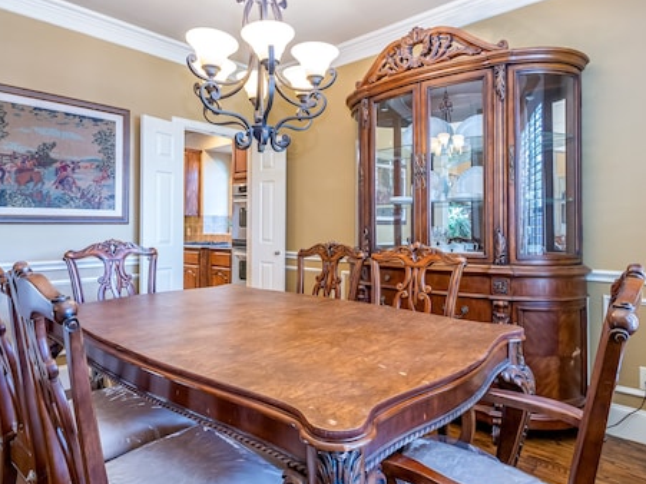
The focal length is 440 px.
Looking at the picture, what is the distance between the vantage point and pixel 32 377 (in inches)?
40.1

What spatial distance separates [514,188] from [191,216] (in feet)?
17.7

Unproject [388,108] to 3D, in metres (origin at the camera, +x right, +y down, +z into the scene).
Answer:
(0.44, -0.89, 2.87)

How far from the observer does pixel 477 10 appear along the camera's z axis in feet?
9.45

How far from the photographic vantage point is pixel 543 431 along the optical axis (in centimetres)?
238

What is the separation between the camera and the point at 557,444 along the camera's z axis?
2307mm

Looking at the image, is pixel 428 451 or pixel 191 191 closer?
pixel 428 451

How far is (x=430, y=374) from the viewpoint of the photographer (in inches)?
39.9

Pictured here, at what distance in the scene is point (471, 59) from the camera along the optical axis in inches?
95.7

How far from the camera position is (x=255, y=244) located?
13.5ft

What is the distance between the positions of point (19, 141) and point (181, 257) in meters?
1.37

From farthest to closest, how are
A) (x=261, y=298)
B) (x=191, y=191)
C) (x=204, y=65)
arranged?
(x=191, y=191) → (x=261, y=298) → (x=204, y=65)

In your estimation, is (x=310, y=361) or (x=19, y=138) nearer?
(x=310, y=361)

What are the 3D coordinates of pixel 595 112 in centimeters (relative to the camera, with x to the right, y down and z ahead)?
(159, -76, 249)

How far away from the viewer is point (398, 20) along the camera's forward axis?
3206mm

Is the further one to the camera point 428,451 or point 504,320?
point 504,320

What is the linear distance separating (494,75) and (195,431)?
2.26 m

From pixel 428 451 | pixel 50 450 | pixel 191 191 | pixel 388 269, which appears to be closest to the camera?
pixel 50 450

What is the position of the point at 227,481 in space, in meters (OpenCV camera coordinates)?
(-0.24, 0.60, 1.10)

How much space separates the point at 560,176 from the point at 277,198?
91.7 inches

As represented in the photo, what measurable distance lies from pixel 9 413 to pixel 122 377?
51 cm

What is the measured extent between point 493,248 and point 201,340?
172cm

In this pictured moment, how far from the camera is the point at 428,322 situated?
155 centimetres
